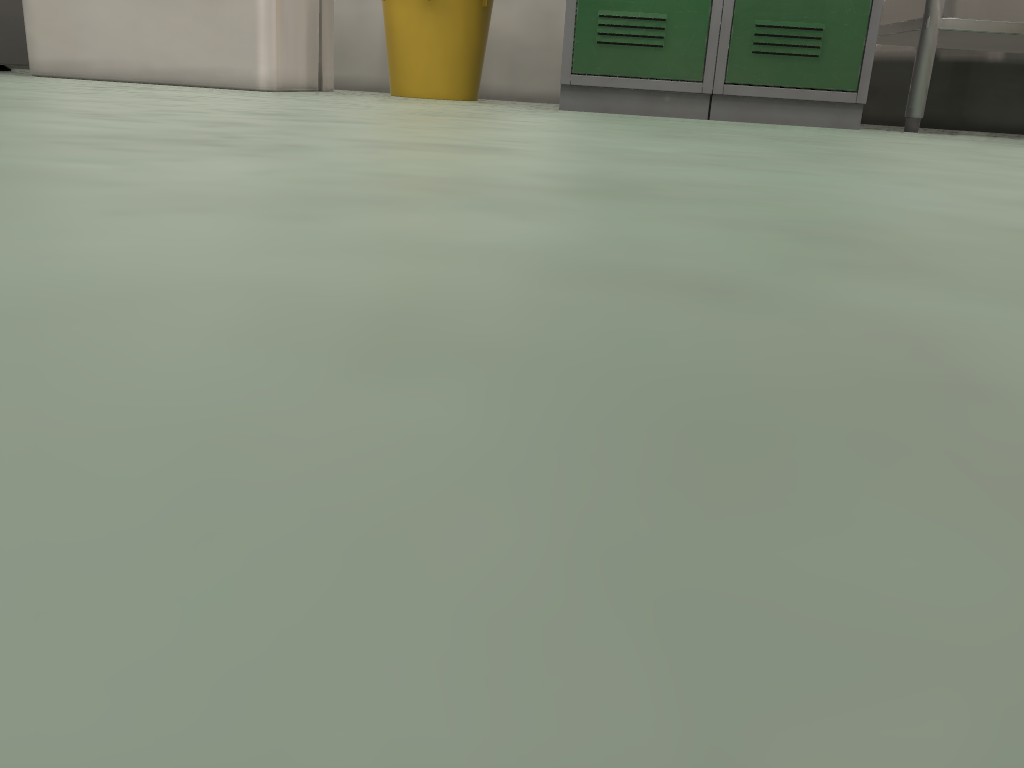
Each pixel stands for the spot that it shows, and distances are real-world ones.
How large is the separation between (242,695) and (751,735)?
3.6cm

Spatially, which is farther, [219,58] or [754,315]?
[219,58]

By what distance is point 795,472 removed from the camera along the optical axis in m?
0.11

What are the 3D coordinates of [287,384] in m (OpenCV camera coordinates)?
(-0.032, 0.000, 0.133)

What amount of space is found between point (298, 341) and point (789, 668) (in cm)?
10.3

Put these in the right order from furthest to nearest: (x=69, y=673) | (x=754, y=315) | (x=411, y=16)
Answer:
(x=411, y=16)
(x=754, y=315)
(x=69, y=673)

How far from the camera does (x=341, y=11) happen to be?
2.48m

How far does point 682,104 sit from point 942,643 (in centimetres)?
187.6

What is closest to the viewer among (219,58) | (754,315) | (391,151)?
(754,315)

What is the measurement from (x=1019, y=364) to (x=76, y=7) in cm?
197.5

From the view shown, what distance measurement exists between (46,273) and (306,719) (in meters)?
0.16

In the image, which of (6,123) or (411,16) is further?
(411,16)

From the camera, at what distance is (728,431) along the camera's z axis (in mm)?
125

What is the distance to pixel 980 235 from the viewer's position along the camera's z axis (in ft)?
1.14

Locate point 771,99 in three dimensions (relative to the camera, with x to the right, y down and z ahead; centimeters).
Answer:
(51.1, -56.1, 182.5)

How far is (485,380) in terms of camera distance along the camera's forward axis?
0.459ft

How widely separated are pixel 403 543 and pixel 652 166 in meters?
0.52

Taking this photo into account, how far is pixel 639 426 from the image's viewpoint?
0.410 feet

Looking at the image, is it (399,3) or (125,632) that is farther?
(399,3)

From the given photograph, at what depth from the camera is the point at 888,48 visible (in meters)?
2.44

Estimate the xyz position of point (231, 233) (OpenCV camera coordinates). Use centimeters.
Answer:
(-7.6, -4.1, 24.9)

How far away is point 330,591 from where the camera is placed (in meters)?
0.08

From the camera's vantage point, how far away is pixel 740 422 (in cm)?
12.9
